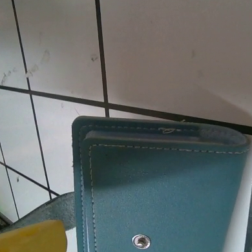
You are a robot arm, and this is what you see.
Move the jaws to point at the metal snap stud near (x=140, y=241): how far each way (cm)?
1.1 centimetres left / 2.9 centimetres down.
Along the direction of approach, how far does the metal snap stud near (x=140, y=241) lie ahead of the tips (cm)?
2.1 centimetres.
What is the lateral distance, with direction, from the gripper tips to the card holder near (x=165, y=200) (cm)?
0.1 centimetres right.
